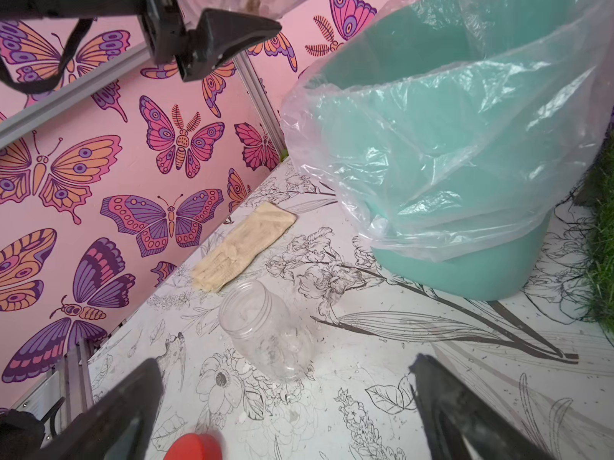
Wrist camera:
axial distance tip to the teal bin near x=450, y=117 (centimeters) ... 11
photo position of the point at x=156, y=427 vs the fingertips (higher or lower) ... lower
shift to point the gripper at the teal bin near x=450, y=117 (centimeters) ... right 10; up 7
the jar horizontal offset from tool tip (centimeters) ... left 2
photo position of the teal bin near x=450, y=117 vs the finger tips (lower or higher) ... higher
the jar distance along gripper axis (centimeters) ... 14
